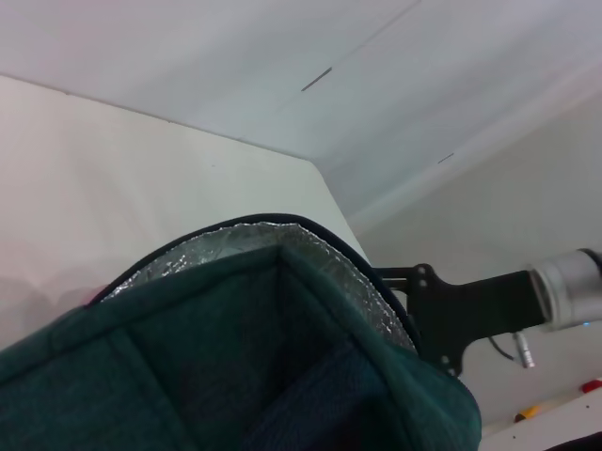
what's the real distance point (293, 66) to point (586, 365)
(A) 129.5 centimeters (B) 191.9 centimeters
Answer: (A) 129.5 centimeters
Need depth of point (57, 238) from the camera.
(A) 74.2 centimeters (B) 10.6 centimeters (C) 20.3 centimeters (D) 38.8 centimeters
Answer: (D) 38.8 centimeters
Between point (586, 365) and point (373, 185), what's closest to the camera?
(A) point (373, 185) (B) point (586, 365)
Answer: (A) point (373, 185)
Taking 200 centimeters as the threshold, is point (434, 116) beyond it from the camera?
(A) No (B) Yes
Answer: (A) No
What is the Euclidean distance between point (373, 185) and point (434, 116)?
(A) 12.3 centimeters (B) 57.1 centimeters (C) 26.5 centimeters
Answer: (C) 26.5 centimeters
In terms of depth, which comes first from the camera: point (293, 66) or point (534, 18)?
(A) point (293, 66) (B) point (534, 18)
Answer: (A) point (293, 66)
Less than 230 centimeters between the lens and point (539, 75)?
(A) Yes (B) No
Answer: (A) Yes
